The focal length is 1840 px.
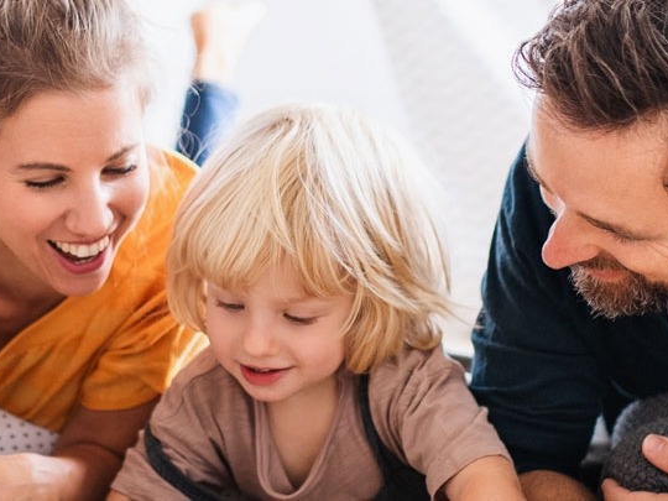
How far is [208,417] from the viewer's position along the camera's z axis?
1.55 metres

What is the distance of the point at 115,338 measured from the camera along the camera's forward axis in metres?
1.67

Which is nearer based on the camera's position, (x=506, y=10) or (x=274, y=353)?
(x=274, y=353)

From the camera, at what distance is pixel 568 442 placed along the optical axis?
1.59m

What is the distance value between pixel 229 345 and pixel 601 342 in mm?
329

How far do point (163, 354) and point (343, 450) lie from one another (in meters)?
0.23

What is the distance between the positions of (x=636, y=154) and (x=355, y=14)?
6.33 ft

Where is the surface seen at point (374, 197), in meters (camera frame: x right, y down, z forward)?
(0.03, -0.04, 1.50)

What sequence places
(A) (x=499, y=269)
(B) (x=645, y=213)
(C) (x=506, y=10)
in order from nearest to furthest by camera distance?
(B) (x=645, y=213) < (A) (x=499, y=269) < (C) (x=506, y=10)

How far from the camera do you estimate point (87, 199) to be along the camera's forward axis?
147 centimetres

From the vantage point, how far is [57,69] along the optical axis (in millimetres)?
1483

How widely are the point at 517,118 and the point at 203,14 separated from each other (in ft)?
1.58

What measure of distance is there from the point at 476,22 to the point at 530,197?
1.31 m

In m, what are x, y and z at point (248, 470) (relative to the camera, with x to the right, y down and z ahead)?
(-0.07, 0.19, 1.57)

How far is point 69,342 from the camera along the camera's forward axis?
5.50ft

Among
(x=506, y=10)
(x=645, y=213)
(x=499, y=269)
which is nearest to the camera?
(x=645, y=213)

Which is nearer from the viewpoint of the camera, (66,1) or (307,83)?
(66,1)

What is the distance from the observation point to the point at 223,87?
2.55 m

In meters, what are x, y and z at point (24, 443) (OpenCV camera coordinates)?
(-0.29, 0.18, 1.68)

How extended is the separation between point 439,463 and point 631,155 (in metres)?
0.31

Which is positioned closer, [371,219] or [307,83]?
[371,219]

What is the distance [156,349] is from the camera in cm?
167

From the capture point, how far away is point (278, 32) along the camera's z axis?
323cm
